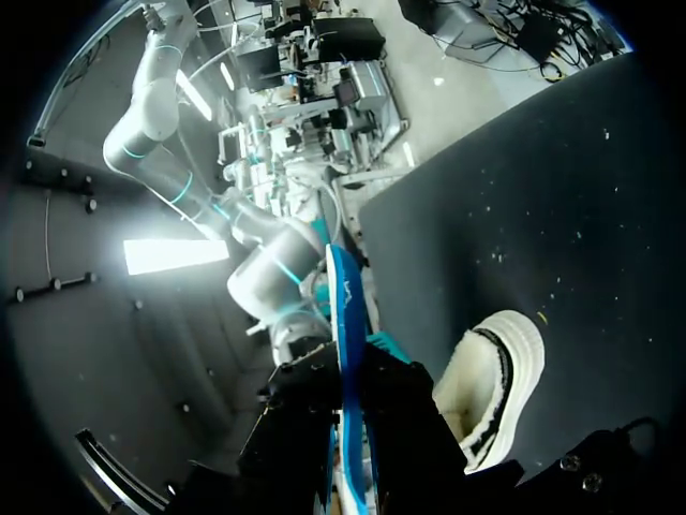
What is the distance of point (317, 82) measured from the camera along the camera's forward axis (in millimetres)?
2858

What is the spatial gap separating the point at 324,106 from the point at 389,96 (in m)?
0.620

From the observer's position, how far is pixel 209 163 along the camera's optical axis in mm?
3702

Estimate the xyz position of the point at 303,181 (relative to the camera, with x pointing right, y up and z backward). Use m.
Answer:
(-0.963, 1.728, -4.498)

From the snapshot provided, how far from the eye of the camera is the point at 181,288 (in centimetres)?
261.3

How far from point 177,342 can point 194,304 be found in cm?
75.4

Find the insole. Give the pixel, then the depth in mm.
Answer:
(345,322), 91 mm

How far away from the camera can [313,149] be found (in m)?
3.339

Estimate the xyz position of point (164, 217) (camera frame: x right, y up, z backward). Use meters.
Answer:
(-2.600, 0.657, -2.348)

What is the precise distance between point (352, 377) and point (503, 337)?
126 millimetres

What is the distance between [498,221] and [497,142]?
66mm

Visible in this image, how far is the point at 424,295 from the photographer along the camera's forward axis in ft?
1.174

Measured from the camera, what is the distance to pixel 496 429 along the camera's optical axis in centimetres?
12.2

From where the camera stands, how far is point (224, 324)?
11.769 ft

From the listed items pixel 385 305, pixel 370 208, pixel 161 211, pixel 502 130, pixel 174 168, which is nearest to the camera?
pixel 502 130

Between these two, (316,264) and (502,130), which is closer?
(502,130)

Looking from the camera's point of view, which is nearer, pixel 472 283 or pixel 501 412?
pixel 501 412

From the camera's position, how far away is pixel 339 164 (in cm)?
355.7
